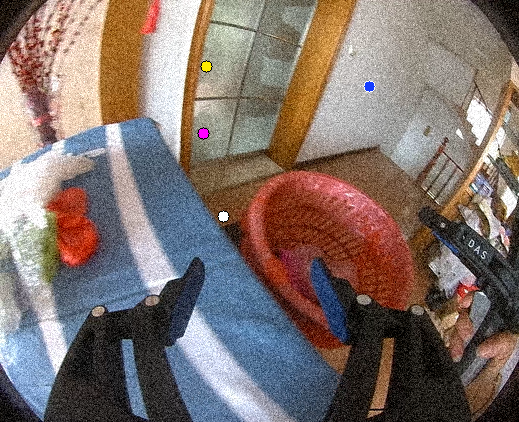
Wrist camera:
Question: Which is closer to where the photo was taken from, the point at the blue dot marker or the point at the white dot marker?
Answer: The point at the white dot marker

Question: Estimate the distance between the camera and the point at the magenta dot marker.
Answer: 1264 mm

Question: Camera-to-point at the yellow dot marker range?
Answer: 898 mm

